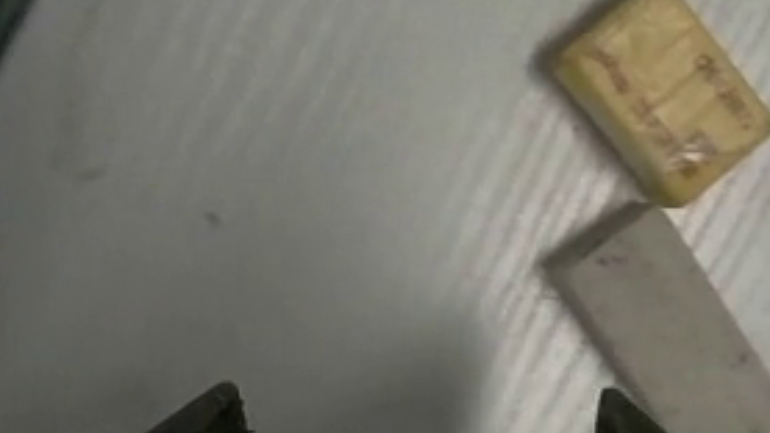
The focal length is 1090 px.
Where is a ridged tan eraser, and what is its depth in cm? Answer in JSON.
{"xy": [662, 90], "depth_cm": 17.5}
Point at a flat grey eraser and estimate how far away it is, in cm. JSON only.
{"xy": [682, 348], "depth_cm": 18.1}
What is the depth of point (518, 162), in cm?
18.5
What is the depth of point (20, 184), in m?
0.174
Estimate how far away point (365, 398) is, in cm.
18.5
